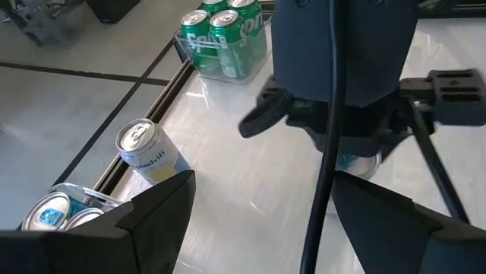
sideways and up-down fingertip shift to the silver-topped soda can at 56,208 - 21.6 cm left, 10.6 cm down
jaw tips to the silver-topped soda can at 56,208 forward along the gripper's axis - 12.7 cm
